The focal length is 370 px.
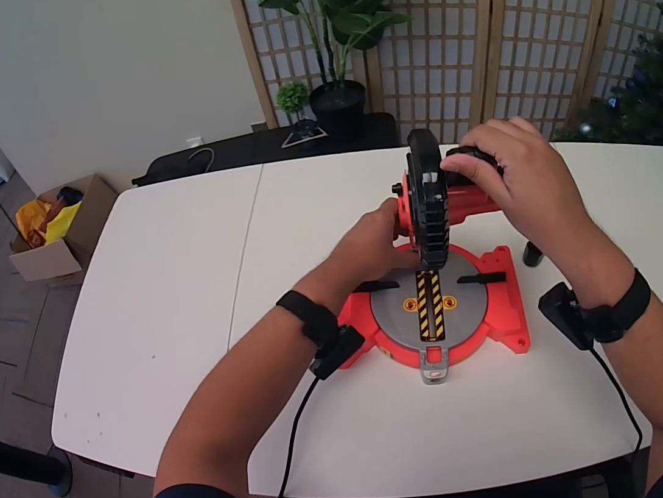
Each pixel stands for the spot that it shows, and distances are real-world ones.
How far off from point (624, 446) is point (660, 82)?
840 mm

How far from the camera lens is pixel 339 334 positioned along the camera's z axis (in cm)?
40.0

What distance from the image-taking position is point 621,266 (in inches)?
8.95

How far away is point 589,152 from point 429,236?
58.0cm

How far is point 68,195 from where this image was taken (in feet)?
5.24

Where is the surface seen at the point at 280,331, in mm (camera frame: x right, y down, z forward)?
(-50, 78, 354)

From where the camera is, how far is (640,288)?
22.7 centimetres

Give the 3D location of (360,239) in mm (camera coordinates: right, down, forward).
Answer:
(33, -10, 430)

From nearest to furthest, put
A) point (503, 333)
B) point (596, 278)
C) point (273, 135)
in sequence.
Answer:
point (596, 278), point (503, 333), point (273, 135)

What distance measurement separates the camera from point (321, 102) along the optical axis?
1.14m

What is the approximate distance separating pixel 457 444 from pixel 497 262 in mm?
252

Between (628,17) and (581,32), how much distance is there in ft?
0.69

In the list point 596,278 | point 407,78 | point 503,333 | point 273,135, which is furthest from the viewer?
point 273,135

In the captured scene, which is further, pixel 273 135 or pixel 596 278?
pixel 273 135

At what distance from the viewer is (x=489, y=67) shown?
1.09m

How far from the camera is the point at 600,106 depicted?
38.47 inches

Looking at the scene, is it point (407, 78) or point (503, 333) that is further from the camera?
point (407, 78)

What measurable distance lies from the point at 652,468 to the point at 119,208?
1.00 metres

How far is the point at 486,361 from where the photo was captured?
0.44 metres

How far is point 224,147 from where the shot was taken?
1388 mm

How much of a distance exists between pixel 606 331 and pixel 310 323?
0.903 feet

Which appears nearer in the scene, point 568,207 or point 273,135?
point 568,207

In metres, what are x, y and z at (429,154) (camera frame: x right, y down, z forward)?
(0.083, -0.083, 0.309)
